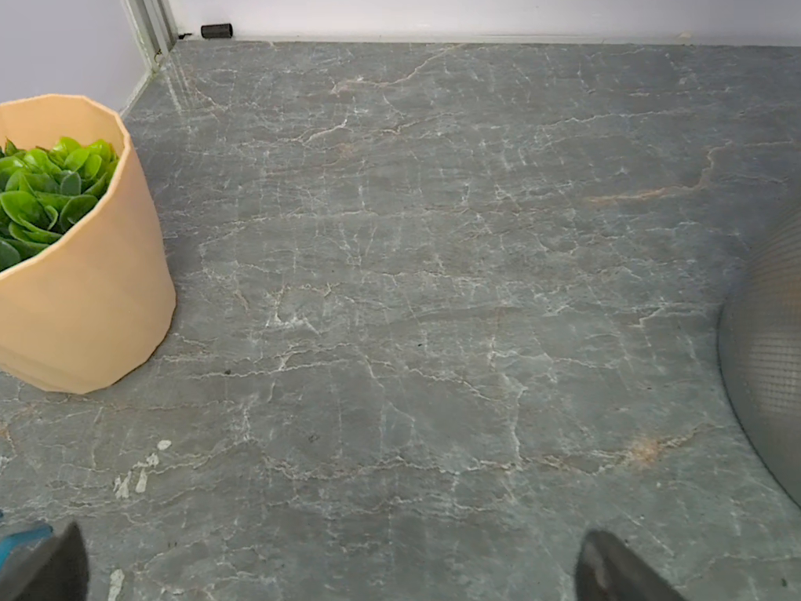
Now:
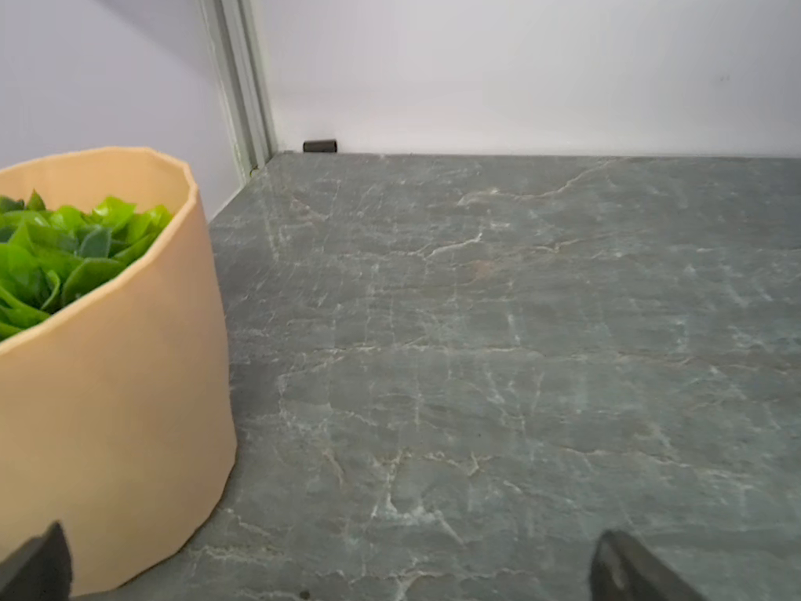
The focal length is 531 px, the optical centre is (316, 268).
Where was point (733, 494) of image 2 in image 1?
[469, 289]
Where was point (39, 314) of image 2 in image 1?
[50, 234]
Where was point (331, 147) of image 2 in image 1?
[227, 31]
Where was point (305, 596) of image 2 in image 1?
[228, 373]
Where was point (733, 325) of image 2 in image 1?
[497, 184]
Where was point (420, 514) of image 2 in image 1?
[295, 321]
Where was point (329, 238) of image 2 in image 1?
[230, 128]
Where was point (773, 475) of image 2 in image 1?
[492, 276]
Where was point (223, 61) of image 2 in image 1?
out of view
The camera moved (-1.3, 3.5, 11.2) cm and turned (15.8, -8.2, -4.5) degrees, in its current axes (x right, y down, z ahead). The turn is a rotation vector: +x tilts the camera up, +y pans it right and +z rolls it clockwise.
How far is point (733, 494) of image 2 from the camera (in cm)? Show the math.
Match in image 1: (469, 289)
Lens distortion: small, but non-square pixels can throw off triangulation
Depth ≈ 19.3 cm
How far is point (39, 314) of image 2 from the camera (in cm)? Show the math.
Match in image 1: (50, 234)
Lens distortion: small
Without the rotation = (50, 234) rotated by (-15.8, 8.2, 4.5) degrees = (134, 363)
Shift in x = 134 - 39 = 95 px
Pixels from centre = 134 - 316 = -182 px
Depth = (focal length * move right - pixels from centre * move ahead) / shift = (531 * (-1.3) - (-182) * 11.2) / 95 = (-690.3 - (-2038.4)) / 95 = 1348.1 / 95 = 14.2 cm
